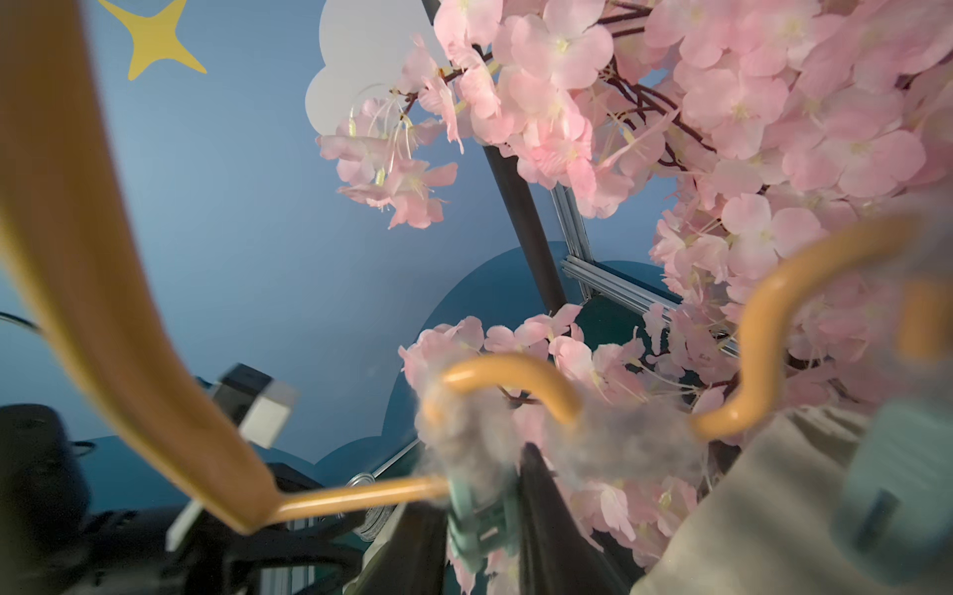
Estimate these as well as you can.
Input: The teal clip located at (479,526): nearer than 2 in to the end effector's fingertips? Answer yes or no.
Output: yes
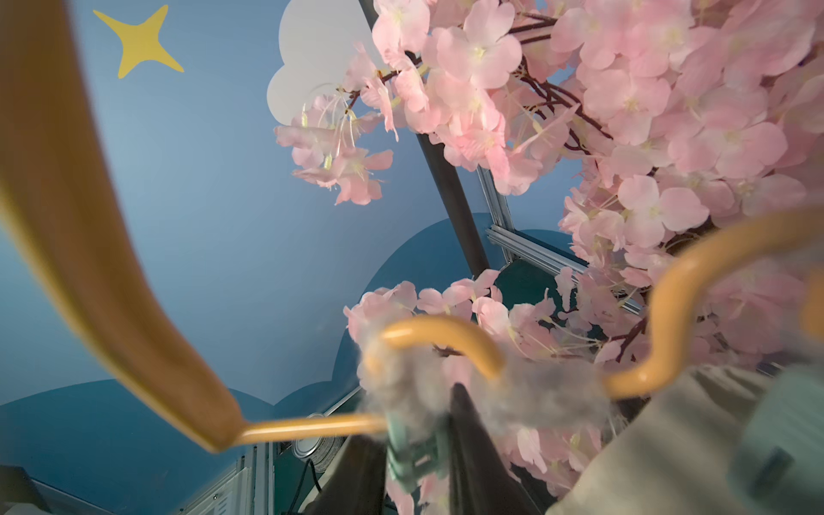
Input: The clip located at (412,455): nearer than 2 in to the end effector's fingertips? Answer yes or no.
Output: yes
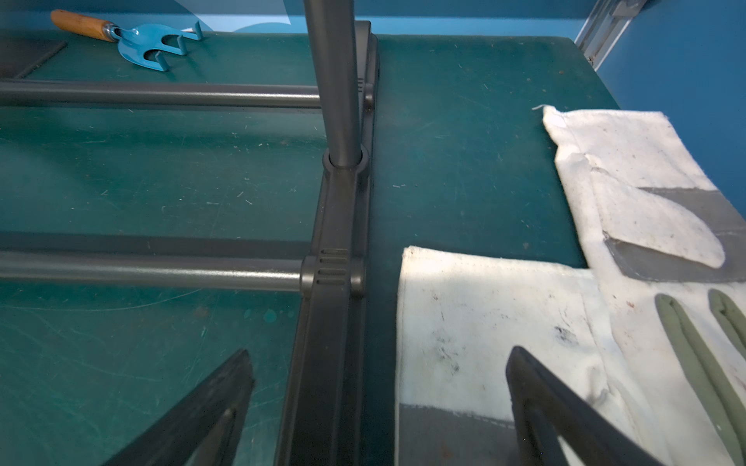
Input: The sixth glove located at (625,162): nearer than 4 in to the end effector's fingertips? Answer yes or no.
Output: no
